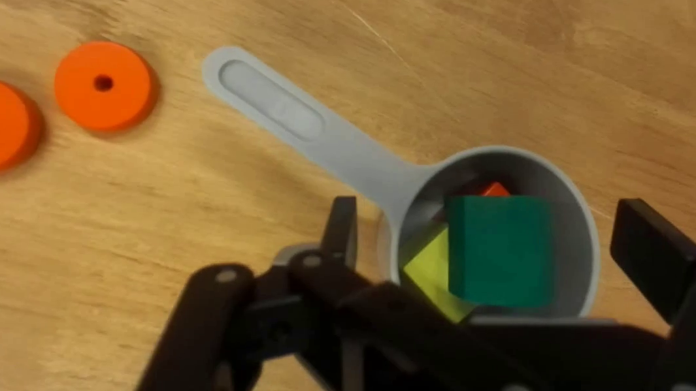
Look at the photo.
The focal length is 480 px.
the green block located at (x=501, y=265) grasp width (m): 0.043
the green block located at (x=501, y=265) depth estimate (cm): 19.6
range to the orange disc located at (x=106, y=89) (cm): 20.0
